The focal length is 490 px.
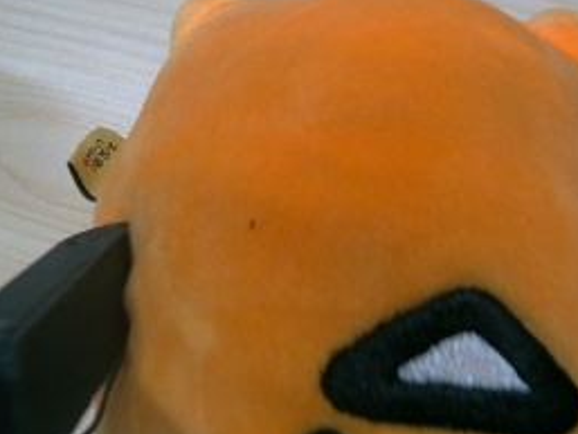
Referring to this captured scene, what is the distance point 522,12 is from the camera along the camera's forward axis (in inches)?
7.96

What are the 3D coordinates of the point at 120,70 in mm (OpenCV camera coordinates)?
(-63, -55, 184)

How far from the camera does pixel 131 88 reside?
0.182 metres

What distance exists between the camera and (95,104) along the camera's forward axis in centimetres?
17.9

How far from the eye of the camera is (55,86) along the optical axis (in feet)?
0.592

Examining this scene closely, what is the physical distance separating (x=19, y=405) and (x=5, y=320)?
1.0cm

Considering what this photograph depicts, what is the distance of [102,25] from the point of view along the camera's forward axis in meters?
0.190

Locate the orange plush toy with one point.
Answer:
(385, 199)

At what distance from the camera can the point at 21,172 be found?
0.555 ft

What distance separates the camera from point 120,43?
188 mm

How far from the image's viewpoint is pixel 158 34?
0.622 ft

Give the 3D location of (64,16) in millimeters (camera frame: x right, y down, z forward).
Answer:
(-86, -77, 190)
